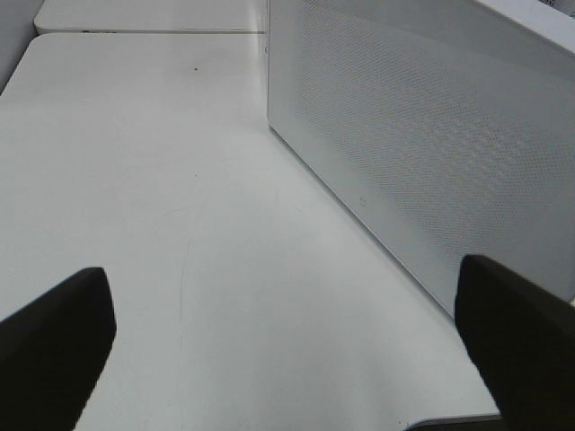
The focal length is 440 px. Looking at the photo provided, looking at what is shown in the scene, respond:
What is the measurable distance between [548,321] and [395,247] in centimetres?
35.2

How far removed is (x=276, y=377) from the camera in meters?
0.361

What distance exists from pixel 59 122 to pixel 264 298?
13.76 inches

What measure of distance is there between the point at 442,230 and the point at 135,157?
0.348m

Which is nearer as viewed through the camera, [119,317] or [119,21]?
[119,317]

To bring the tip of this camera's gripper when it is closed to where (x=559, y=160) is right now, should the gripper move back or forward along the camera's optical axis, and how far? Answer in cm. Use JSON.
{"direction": "forward", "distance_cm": 13.1}

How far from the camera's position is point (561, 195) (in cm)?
25.8

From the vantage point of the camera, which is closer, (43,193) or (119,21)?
(43,193)

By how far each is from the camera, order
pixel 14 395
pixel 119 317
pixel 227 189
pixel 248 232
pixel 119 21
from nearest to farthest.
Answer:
pixel 14 395
pixel 119 317
pixel 248 232
pixel 227 189
pixel 119 21

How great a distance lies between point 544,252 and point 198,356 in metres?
0.270

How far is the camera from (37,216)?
45.6cm

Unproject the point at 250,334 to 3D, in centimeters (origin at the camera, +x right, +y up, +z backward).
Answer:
(-3.1, -12.0, -38.4)

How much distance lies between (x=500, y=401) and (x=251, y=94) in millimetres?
544

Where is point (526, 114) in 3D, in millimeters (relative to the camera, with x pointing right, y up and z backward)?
(138, 47, -258)

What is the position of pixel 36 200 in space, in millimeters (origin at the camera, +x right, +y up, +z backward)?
(-262, -5, -470)

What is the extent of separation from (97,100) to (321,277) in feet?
1.247

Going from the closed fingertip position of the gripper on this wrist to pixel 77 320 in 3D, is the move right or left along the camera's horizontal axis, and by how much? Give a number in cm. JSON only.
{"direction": "left", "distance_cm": 4.8}

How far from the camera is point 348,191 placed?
0.461 metres

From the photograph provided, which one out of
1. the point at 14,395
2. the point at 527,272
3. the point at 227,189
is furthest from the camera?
the point at 227,189

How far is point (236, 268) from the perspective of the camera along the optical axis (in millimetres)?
426

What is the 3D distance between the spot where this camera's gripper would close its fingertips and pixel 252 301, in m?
0.292

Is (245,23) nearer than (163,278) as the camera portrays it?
No

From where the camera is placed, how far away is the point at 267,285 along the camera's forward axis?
16.34 inches

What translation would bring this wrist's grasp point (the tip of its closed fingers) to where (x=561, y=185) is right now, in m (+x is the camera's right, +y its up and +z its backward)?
(0.158, 0.038, -0.135)

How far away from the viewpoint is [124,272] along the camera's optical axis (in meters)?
0.418

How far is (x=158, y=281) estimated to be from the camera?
1.357 ft

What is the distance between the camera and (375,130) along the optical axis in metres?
0.379
